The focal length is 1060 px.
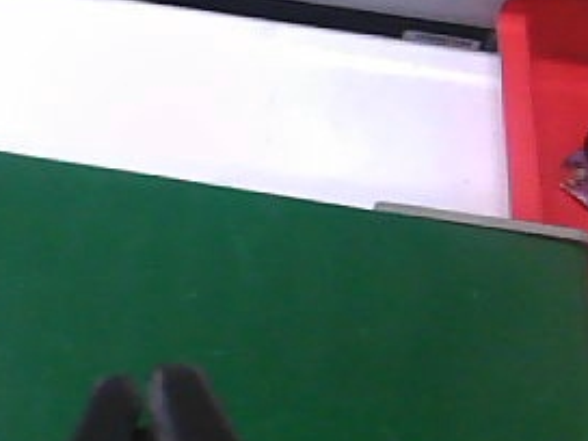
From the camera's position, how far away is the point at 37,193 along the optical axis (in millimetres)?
371

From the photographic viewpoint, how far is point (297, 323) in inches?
14.03

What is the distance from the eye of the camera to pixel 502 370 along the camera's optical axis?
0.358 meters

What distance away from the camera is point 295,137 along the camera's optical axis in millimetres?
504

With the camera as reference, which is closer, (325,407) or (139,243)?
(325,407)

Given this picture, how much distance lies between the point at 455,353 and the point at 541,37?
238 mm

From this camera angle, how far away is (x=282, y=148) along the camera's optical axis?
19.64 inches

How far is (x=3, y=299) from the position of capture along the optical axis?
1.124 ft

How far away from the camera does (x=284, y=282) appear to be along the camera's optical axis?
365 millimetres

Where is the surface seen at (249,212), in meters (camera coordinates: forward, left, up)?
(0.380, 0.016, 0.003)

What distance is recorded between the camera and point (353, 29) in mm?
557

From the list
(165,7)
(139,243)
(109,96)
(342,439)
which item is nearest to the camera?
(342,439)

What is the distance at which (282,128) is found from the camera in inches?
19.91

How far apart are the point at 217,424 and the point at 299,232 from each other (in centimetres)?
27.9

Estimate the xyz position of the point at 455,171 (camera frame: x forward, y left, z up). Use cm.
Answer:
(50.4, -7.3, 2.3)

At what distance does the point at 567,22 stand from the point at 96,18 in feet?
0.758

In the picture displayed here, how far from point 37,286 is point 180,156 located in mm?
151

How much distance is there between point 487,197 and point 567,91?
0.276 feet

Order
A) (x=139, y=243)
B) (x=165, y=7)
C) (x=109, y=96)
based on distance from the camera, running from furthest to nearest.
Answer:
(x=165, y=7) → (x=109, y=96) → (x=139, y=243)

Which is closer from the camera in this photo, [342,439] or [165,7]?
[342,439]

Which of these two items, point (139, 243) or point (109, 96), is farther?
point (109, 96)

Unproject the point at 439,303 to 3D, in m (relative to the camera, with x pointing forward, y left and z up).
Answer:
(0.370, -0.048, -0.028)

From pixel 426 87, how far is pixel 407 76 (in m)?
0.011
